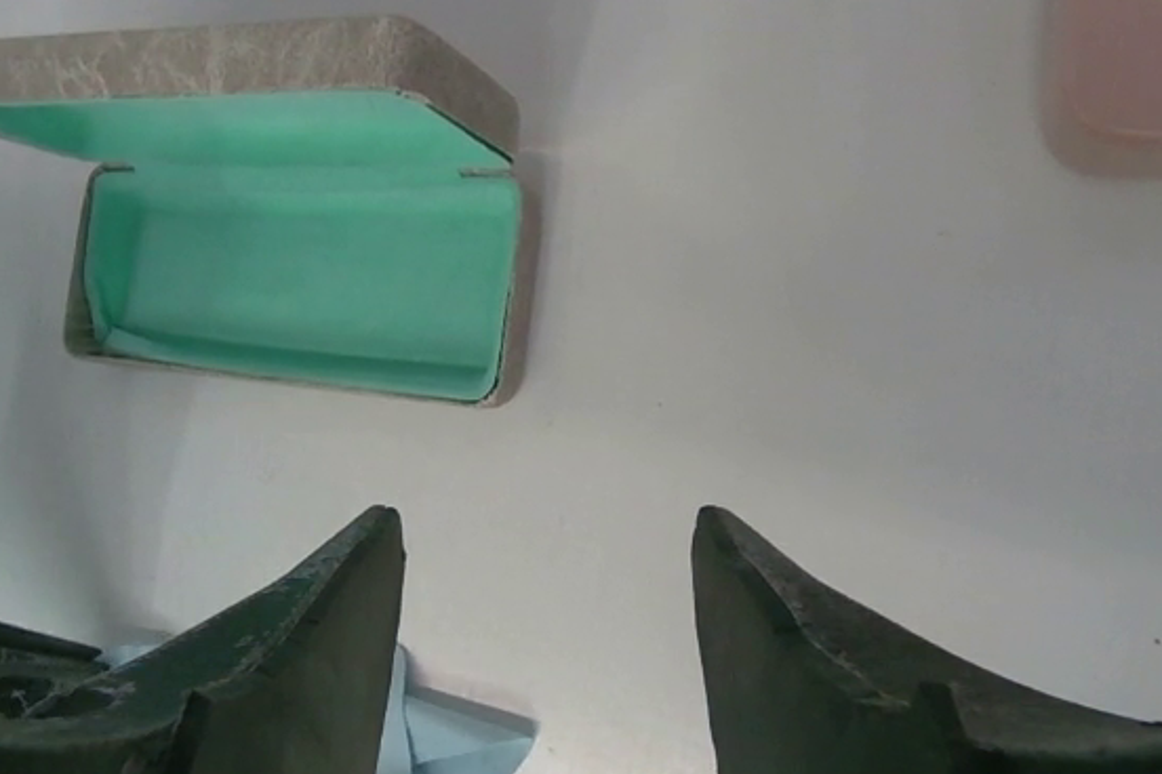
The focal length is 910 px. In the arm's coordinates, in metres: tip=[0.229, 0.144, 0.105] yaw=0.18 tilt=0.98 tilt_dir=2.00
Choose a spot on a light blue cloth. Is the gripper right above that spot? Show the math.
Light blue cloth: pixel (453, 743)
Going straight down, the gripper lands at: (679, 499)
Error right in the image ≈ -0.067 m
Error up in the image ≈ -0.072 m
Image right, in the arm's axes = (cos(yaw), sin(yaw)) = (cos(0.18), sin(0.18)) = (0.984, 0.179)
Image up, in the arm's axes = (-sin(yaw), cos(yaw)) = (-0.179, 0.984)
Move = error right × image right + error up × image up = -0.067 × (0.984, 0.179) + (-0.072) × (-0.179, 0.984) = (-0.053, -0.083) m
Target = tip + move = (0.229, 0.144) + (-0.053, -0.083) = (0.176, 0.061) m
Length of the move = √((-0.053)² + (-0.083)²) = 0.098 m
Lined up (within 0.02 m)? 0.098 ≥ 0.02, so no
